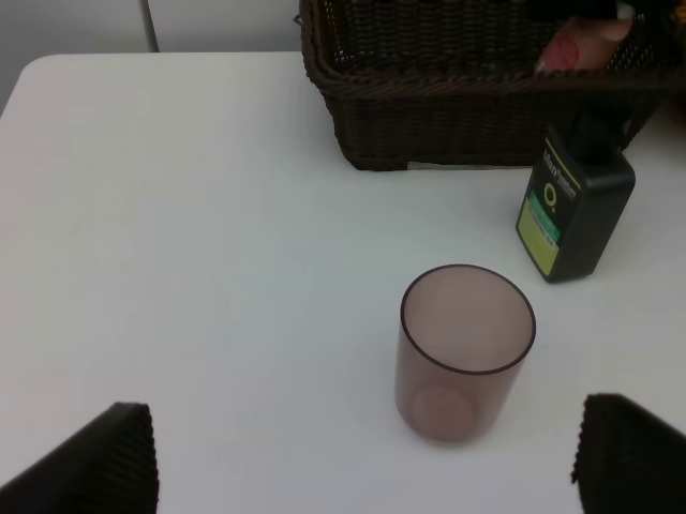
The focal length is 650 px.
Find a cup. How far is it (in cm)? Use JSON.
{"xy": [467, 321], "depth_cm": 37.9}
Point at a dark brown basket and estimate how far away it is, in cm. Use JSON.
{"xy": [424, 80], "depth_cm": 45.1}
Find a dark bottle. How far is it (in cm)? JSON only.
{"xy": [582, 181], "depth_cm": 39.1}
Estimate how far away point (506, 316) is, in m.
0.351
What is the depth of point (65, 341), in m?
0.419
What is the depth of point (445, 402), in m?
0.336
